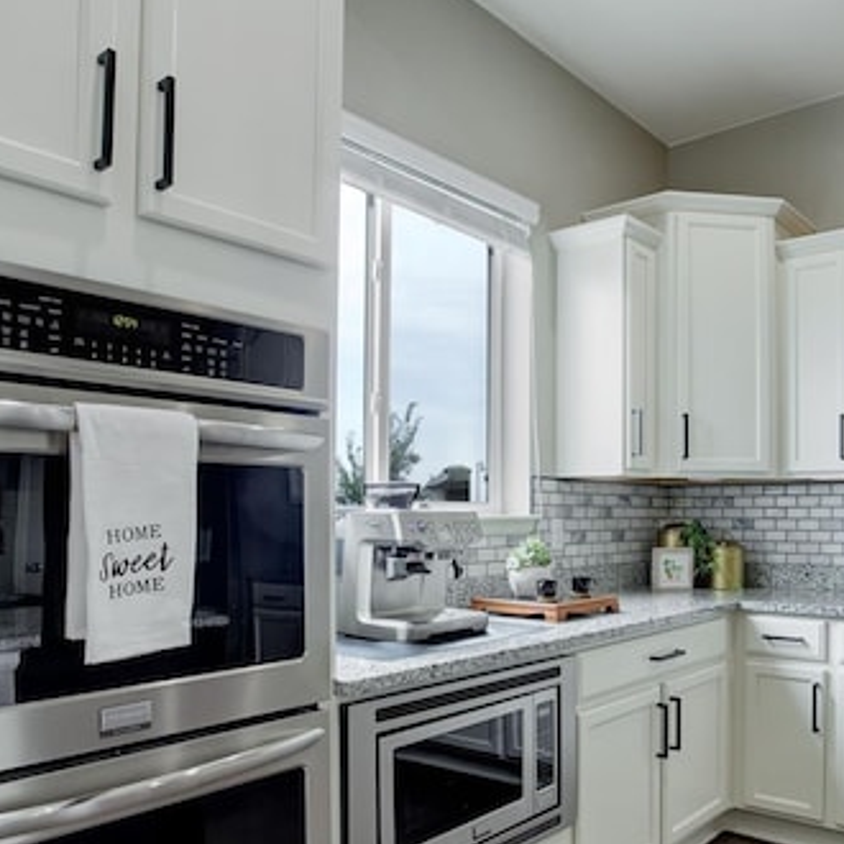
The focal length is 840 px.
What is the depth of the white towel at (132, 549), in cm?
124.3
